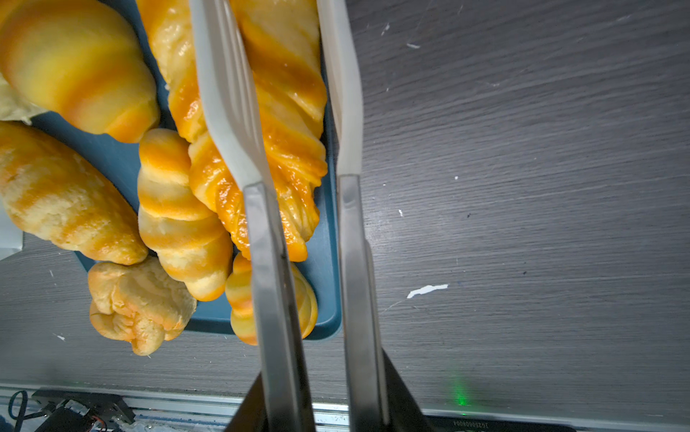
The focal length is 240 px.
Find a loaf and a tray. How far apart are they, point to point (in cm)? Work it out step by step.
Loaf: at (180, 228), depth ≈ 17.0 cm
Tray: at (113, 156), depth ≈ 19.4 cm
Difference across the image ≈ 8.7 cm
Depth difference = 19.4 − 17.0 = 2.4 cm
Distance = √(difference across the image² + depth difference²) = √(8.7² + 2.4²) = 9.0 cm
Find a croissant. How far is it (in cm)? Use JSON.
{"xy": [63, 203], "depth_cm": 17.7}
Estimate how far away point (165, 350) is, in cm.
31.4
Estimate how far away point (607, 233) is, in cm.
16.2
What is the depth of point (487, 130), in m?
0.149
